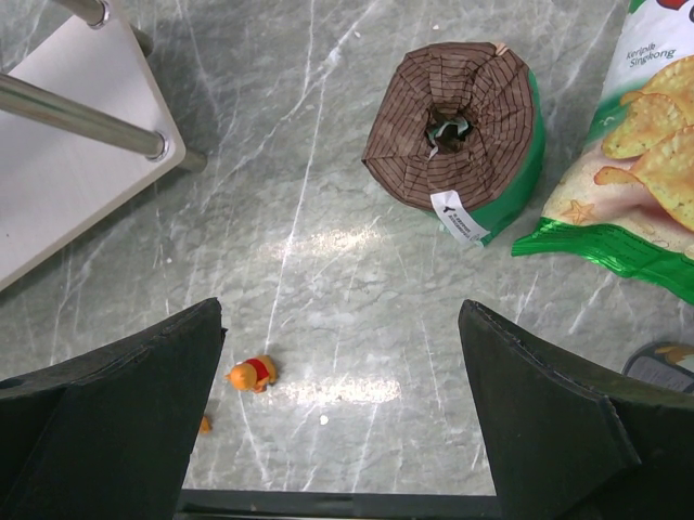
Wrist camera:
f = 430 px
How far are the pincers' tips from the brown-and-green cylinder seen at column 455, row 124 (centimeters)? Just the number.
20.6
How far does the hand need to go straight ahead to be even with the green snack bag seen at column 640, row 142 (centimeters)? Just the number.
15.1
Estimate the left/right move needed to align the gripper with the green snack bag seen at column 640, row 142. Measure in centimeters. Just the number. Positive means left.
-18.8
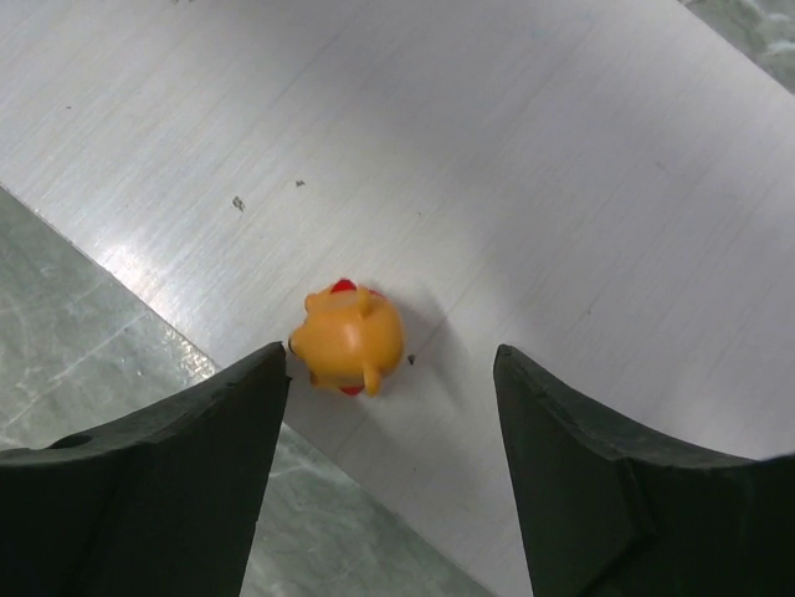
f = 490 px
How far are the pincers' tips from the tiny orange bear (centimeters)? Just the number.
2.5
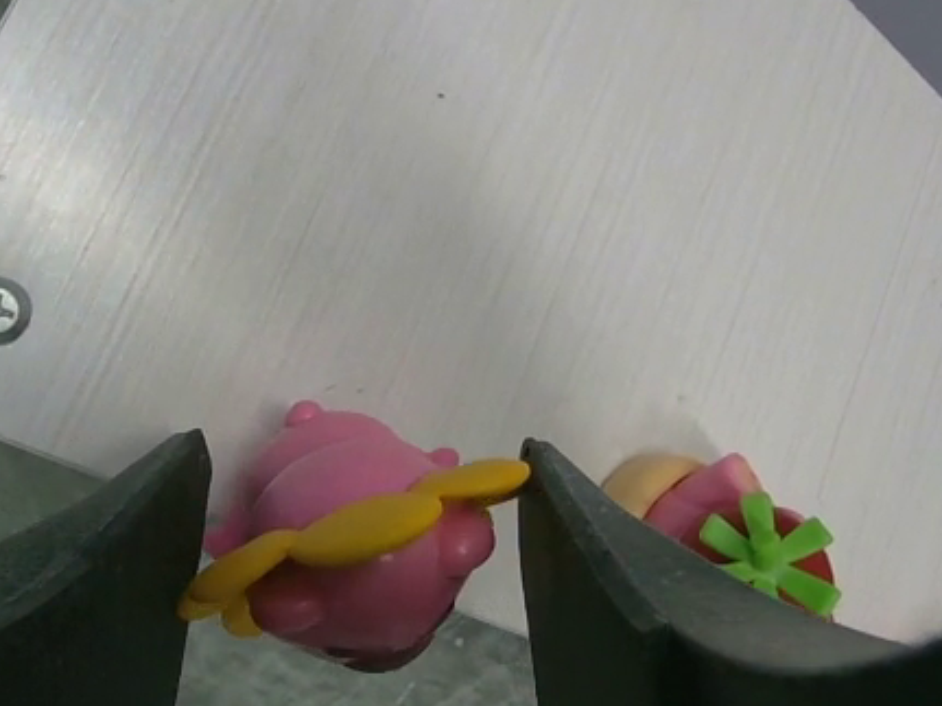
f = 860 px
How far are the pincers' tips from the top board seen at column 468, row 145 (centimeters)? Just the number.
7.7
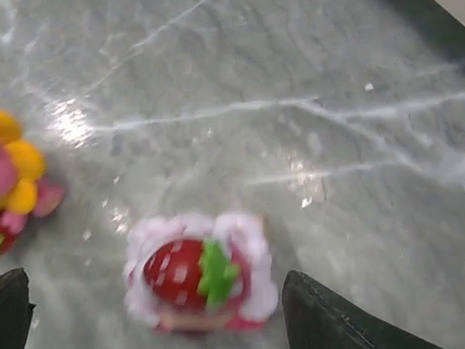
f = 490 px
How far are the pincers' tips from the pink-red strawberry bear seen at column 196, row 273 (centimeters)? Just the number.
2.4
